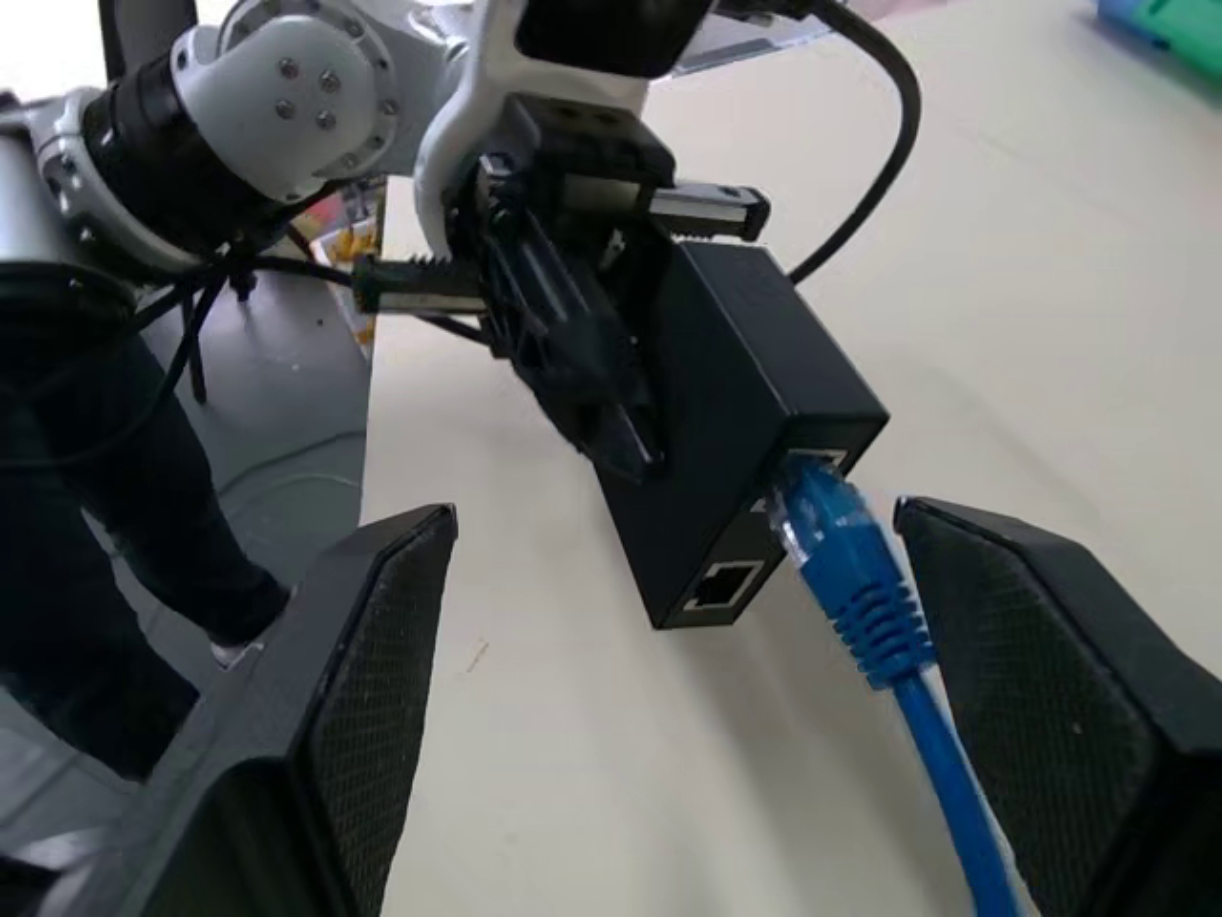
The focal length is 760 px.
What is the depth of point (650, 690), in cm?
22.0
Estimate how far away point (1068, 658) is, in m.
0.07
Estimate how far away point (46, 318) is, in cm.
22.9
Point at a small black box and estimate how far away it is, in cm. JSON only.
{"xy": [757, 386], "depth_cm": 12.3}
